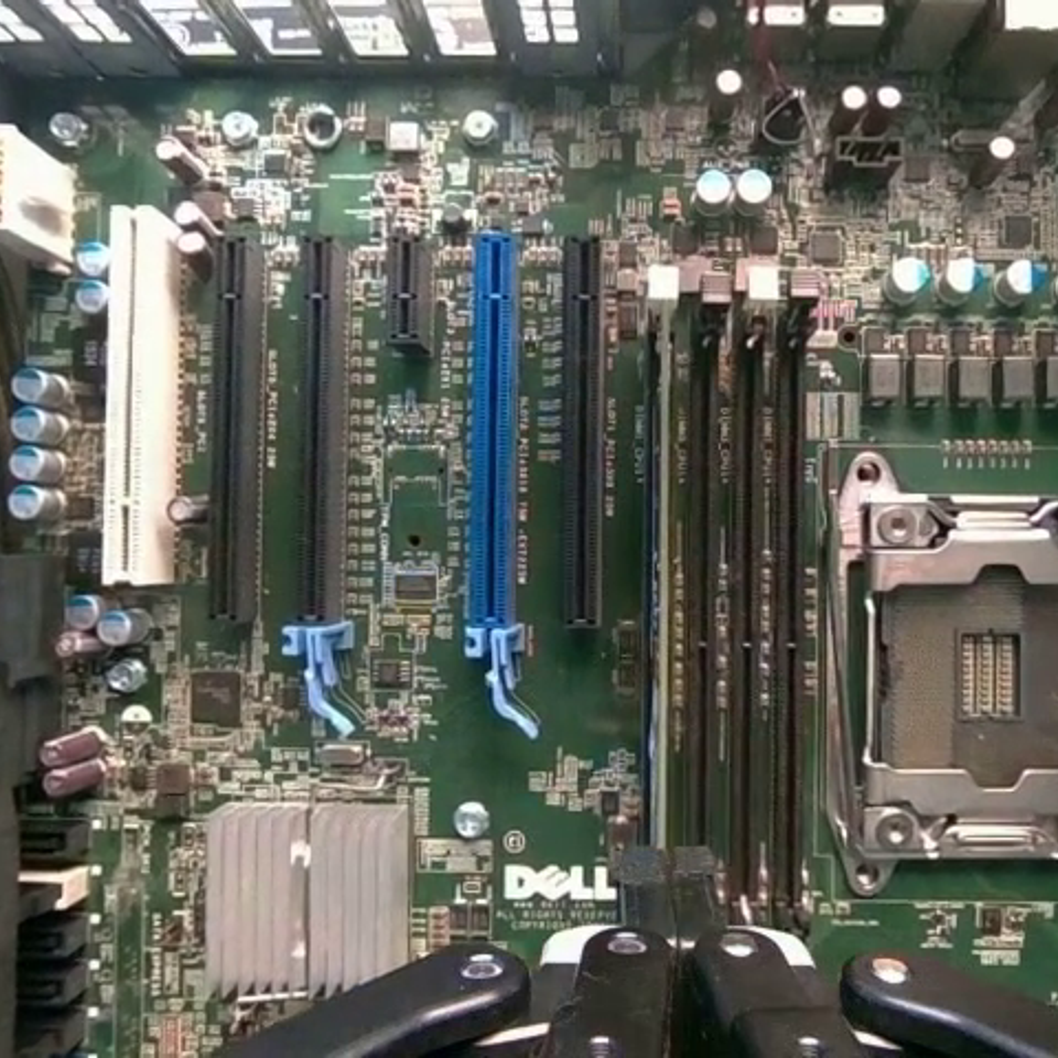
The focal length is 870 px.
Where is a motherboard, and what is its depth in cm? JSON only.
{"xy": [702, 450], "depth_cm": 20.7}
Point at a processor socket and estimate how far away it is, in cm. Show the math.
Pixel: (981, 649)
Opposite edges: (991, 497), (991, 858)
Size in pixels = 858 − 497 = 361 px
Physical size ≈ 8.4 cm
Distance = focal length × physical size ÷ size in pixels = 870 × 8.4 ÷ 361 = 20.2 cm
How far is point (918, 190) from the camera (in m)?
0.209
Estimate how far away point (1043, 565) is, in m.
0.199
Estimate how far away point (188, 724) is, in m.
0.207
